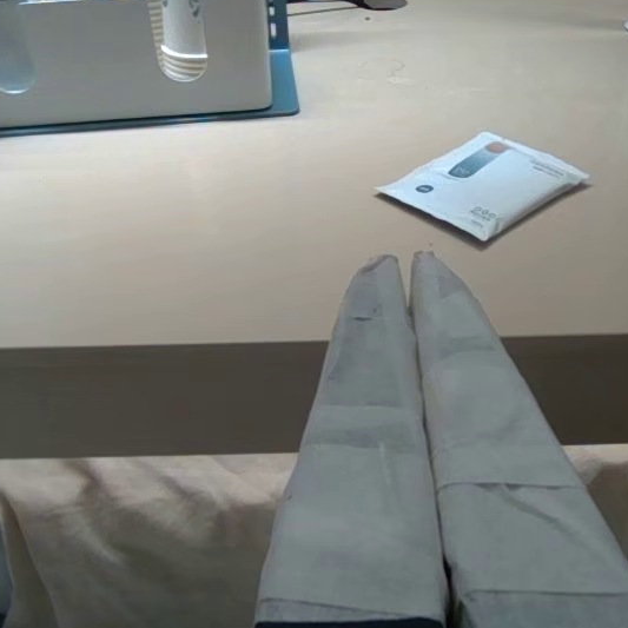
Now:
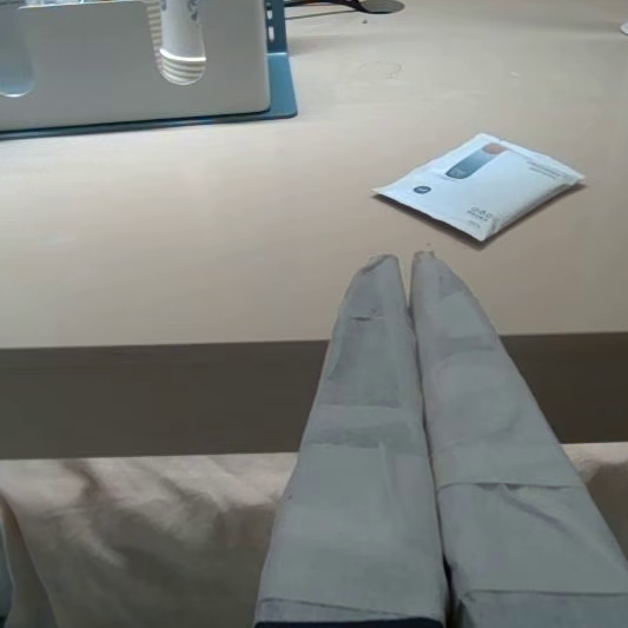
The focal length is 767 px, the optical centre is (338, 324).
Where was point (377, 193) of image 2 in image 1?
[379, 192]
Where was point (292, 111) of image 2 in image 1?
[294, 108]
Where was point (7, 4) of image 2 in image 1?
[7, 0]
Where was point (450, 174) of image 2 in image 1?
[453, 173]
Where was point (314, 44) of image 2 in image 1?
[316, 40]
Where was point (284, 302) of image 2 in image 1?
[285, 302]
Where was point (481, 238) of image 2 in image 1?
[483, 238]
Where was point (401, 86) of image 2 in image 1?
[403, 84]
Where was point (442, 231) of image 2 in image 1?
[444, 231]
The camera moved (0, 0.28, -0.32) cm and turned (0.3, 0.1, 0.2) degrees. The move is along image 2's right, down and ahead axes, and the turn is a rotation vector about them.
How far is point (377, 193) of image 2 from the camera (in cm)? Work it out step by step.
In image 1: (379, 192)
Lens distortion: small
Without the rotation = (379, 192) rotated by (-0.3, -0.1, -0.2) degrees = (377, 196)
Disparity in y = 196 - 193 = 3 px, too small to triangulate
Depth ≈ 55.3 cm
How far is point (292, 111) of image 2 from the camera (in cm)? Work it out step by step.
In image 1: (294, 108)
Lens distortion: small
Without the rotation = (294, 108) rotated by (-0.3, -0.1, -0.2) degrees = (292, 112)
Disparity in y = 112 - 111 = 1 px, too small to triangulate
Depth ≈ 67.3 cm
